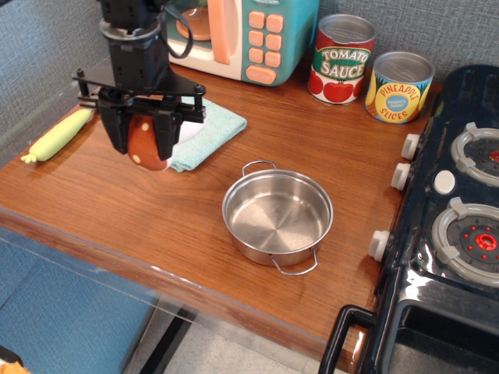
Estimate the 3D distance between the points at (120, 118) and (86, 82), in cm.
3.6
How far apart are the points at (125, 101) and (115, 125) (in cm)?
2.1
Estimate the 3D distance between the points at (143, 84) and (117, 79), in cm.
2.0
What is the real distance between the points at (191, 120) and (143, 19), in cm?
8.5
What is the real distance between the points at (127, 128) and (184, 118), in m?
0.06
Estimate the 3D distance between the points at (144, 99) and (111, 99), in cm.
2.5
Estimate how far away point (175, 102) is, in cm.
35.9
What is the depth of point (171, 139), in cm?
37.4
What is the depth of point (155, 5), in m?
0.31
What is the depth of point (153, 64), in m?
0.34
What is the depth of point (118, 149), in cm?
39.3
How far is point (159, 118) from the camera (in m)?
0.36
